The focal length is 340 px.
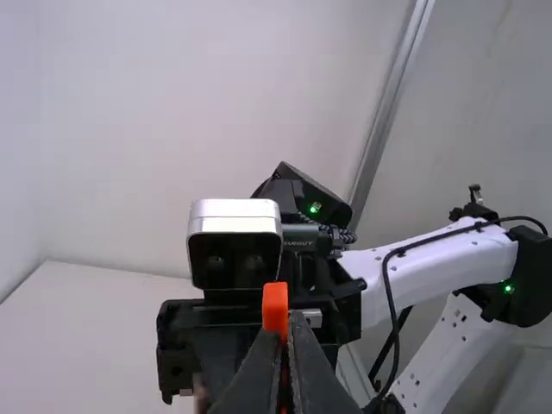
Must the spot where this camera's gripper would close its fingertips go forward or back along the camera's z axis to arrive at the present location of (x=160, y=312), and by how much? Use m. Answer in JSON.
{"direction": "forward", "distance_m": 0.091}

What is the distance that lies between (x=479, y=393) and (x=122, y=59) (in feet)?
5.73

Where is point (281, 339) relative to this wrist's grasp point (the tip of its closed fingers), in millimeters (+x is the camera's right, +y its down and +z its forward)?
(-1, -4, -16)

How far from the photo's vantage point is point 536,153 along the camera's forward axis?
0.92 m

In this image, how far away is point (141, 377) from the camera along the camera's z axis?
2.077ft

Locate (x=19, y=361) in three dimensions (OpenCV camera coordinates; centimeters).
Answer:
(-47.9, 27.5, 60.6)

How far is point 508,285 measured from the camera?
362 mm

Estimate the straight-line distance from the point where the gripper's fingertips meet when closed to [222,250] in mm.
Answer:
71

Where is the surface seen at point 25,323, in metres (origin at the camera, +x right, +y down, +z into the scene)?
(-0.531, 0.232, 0.686)

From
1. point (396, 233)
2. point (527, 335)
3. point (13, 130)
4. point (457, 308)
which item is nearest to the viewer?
point (457, 308)

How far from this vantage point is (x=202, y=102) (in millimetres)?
784

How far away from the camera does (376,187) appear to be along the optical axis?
35.53 inches

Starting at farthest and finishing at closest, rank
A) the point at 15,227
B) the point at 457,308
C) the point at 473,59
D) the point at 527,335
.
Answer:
the point at 527,335 > the point at 473,59 > the point at 15,227 > the point at 457,308

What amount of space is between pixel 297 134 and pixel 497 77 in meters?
0.52

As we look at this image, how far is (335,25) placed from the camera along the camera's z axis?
2.489 feet

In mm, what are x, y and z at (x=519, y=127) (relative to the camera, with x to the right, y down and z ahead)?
(628, -221, 886)

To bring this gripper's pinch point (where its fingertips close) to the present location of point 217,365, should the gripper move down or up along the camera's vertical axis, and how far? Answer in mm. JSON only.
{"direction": "down", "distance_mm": 38}

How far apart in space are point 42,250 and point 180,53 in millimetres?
619

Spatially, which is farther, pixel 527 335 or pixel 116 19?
pixel 527 335

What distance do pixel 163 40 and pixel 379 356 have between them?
3.022ft

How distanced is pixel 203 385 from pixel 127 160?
0.75 meters

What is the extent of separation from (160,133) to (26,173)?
0.31 metres

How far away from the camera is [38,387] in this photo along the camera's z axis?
1.868ft

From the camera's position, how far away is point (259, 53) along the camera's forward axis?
2.500 ft

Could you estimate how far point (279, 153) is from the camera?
33.71 inches

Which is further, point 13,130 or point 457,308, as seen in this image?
point 13,130

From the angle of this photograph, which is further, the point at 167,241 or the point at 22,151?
the point at 167,241
